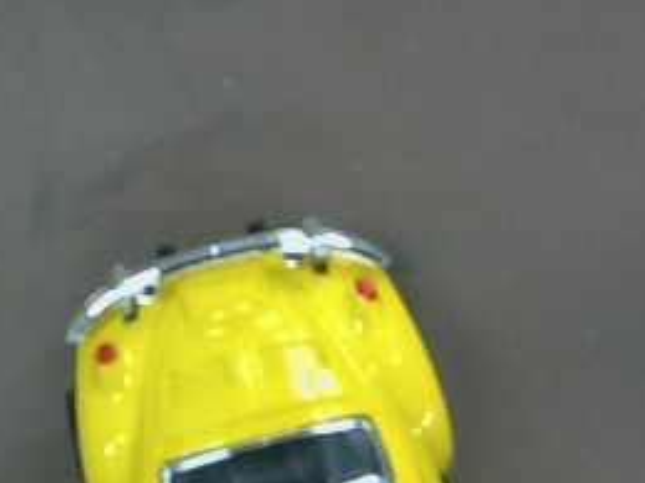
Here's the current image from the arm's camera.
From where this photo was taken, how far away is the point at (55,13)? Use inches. 6 inches
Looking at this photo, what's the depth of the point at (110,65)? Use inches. 6 inches
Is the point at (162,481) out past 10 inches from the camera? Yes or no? No
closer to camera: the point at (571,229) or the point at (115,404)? The point at (115,404)
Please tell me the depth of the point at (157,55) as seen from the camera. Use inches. 6 inches
